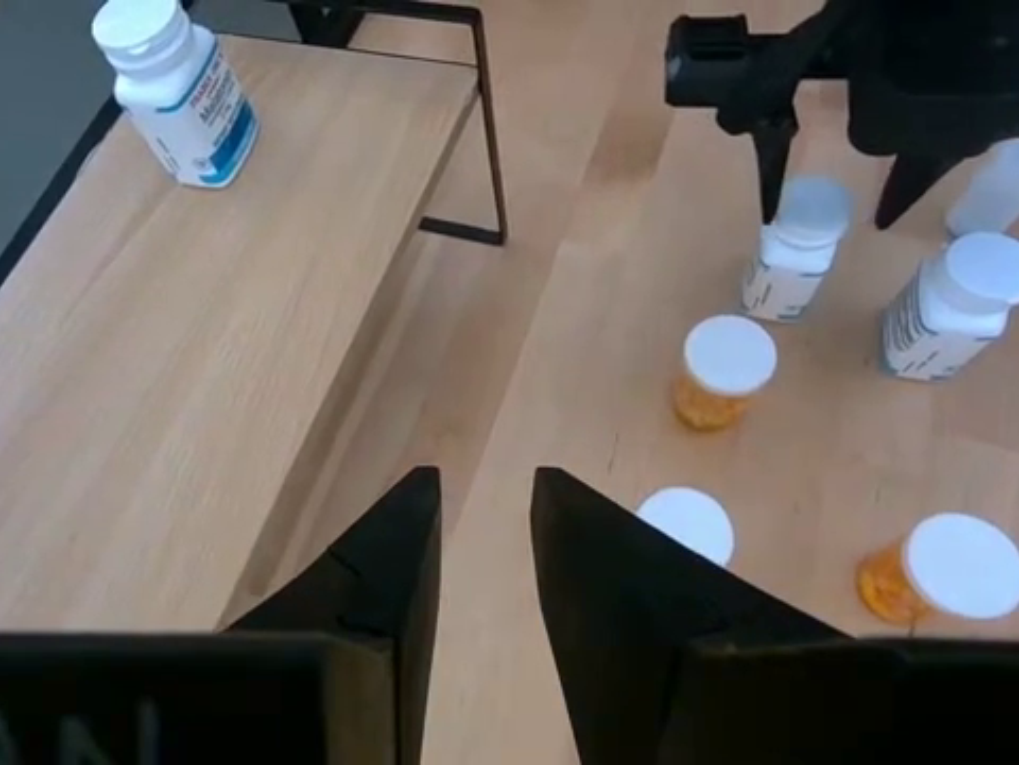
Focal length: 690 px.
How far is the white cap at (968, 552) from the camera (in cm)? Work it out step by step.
Physical size ≈ 4.3 cm
Edge pixels: (954, 612), (977, 519)
Size in pixels = √((977 - 954)² + (612 - 519)²) = 96 px
Distance = focal length · physical size / size in pixels = 690 · 4.3 / 96 = 30.9 cm
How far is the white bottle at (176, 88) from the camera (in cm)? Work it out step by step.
Physical size ≈ 5.2 cm
Edge pixels: (127, 113), (226, 63)
Size in pixels = √((226 - 127)² + (113 - 63)²) = 111 px
Distance = focal length · physical size / size in pixels = 690 · 5.2 / 111 = 32.3 cm
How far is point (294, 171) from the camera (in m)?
0.351
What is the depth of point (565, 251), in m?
0.482
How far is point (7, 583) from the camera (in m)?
0.277
